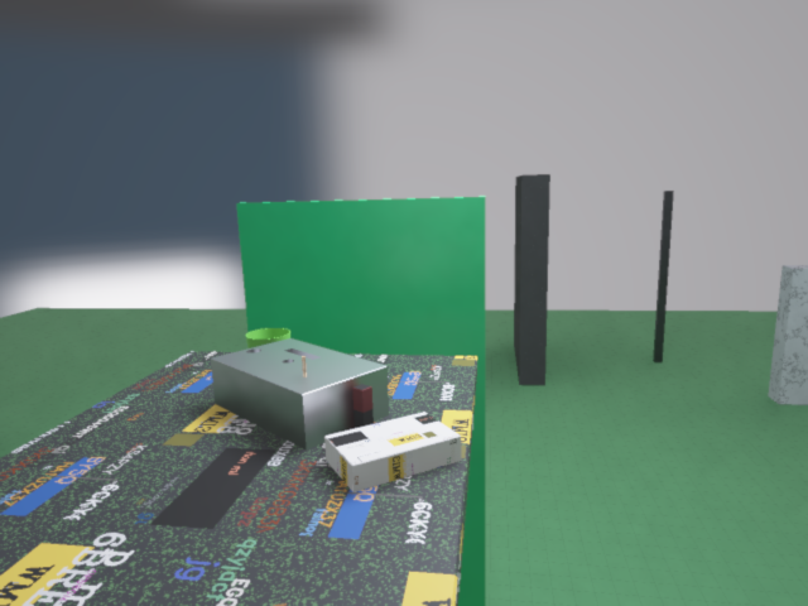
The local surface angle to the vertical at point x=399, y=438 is 90 degrees.
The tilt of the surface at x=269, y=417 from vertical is 0 degrees.
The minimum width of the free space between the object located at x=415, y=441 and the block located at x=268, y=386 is 0.036 m.
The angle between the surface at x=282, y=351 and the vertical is 89 degrees.
